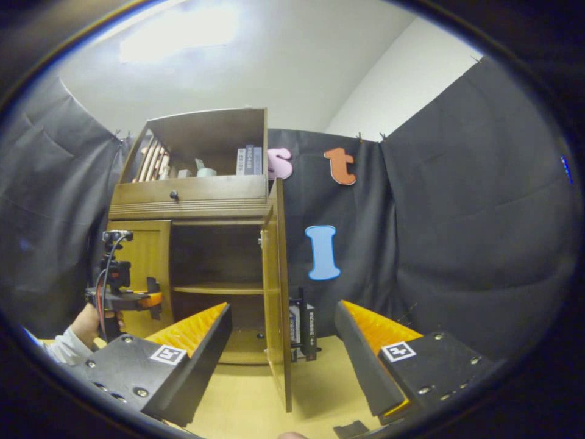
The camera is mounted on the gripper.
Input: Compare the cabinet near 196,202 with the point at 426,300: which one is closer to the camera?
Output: The cabinet near 196,202
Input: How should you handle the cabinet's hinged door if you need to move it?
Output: Hold it near its free edge and swing it slowly about its hinges, without forcing it.
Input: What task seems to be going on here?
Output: Opening or closing a cabinet's doors.
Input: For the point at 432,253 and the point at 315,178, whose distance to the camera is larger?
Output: The point at 315,178
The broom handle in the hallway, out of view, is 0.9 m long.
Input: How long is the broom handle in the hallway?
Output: The broom handle is 0.9 m long.
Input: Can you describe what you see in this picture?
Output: A wooden cabinet with one door swung open stands in front of black curtains with colourful letters on them, while a person's hand holds a device at the left and two gripper jaws reach in from the bottom.
